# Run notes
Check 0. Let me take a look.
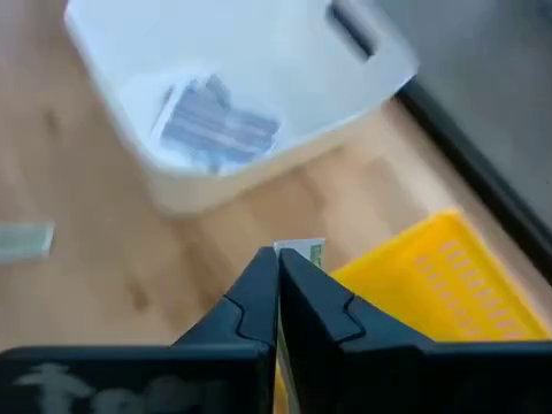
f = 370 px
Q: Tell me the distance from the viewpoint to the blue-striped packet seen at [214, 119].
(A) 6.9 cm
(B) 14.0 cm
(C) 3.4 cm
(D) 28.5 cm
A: (D) 28.5 cm
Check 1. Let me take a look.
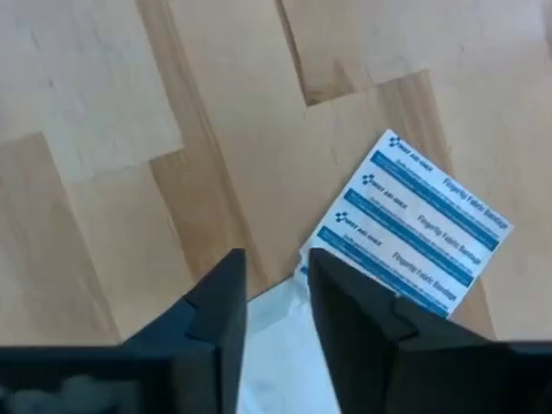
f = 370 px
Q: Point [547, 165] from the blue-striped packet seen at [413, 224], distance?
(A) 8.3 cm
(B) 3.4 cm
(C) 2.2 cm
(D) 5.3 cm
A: (D) 5.3 cm
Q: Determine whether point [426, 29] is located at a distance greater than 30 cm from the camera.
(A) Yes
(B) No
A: (B) No
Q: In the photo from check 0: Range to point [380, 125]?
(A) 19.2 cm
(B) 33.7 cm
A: (B) 33.7 cm
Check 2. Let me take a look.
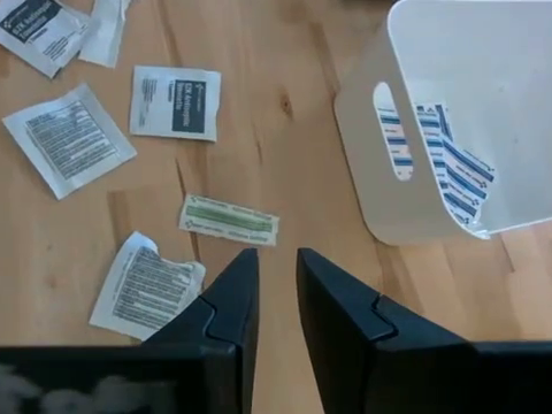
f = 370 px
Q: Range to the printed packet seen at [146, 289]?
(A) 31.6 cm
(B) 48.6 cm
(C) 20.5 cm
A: (C) 20.5 cm
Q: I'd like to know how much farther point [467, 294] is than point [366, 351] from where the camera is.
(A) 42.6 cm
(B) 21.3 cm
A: (B) 21.3 cm
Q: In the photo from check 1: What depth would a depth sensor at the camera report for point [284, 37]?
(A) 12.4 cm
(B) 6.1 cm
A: (A) 12.4 cm
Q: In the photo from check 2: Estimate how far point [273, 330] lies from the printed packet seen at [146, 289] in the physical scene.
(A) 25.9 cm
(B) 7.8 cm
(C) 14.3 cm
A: (B) 7.8 cm
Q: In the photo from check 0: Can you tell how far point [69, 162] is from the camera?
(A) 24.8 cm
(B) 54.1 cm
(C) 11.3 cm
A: (A) 24.8 cm
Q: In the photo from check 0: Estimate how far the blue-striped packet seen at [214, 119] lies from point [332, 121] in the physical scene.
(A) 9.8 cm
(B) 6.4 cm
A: (A) 9.8 cm
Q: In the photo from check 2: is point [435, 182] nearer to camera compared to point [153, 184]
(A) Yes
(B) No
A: (A) Yes
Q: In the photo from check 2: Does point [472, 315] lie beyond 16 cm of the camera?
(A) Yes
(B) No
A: (A) Yes
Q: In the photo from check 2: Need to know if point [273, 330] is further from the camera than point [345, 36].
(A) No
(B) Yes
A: (A) No
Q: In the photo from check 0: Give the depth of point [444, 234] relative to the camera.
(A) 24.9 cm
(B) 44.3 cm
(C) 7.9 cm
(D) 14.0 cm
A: (A) 24.9 cm
